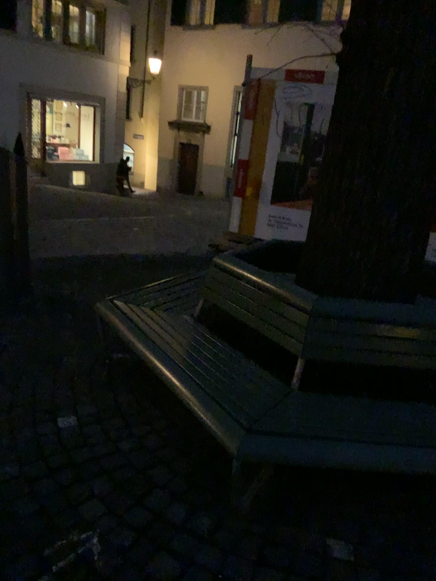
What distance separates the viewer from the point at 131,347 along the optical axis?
2266 mm

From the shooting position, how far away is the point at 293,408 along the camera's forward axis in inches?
72.3

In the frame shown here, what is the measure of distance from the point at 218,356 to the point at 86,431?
0.67 m

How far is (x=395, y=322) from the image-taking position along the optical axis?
6.61ft

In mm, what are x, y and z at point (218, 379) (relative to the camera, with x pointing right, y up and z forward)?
(3, -391, 1984)

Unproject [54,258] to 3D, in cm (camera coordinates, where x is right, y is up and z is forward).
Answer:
(-160, 25, 475)

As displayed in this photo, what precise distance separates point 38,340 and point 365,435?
2.16 metres

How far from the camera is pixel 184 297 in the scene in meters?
3.07

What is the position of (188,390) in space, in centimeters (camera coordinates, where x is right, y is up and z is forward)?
(-11, -41, 186)

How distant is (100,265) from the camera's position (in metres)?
4.77

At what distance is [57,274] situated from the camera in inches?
171

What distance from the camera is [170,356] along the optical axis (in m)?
2.09

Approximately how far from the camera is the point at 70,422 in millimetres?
2215

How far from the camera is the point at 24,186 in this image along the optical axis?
3545mm
